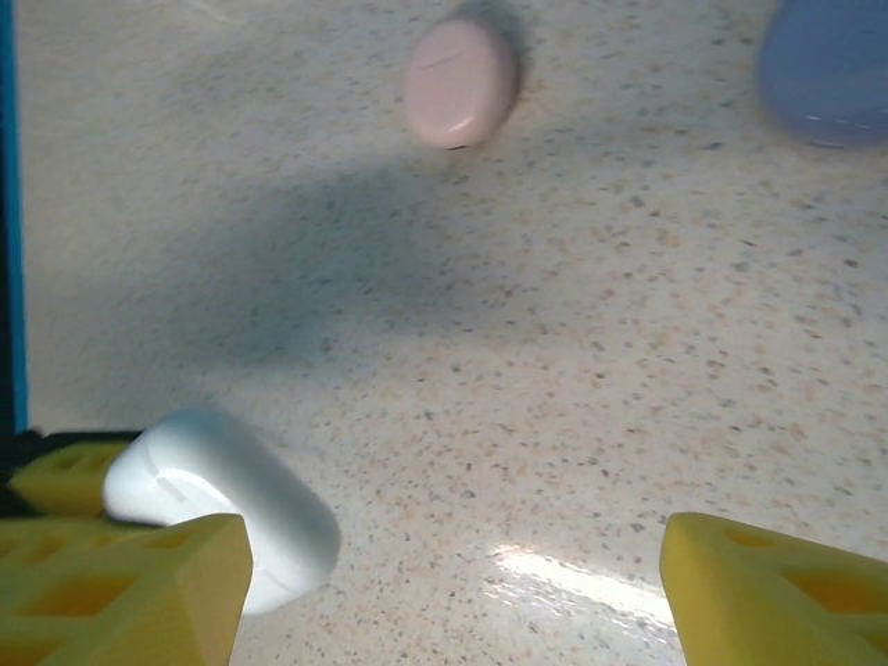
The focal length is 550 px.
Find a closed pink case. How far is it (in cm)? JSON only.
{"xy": [461, 81], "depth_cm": 20.1}
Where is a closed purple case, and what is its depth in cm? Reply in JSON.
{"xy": [826, 70], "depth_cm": 13.7}
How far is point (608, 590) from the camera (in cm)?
19.8
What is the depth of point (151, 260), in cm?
38.8
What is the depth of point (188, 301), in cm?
36.1
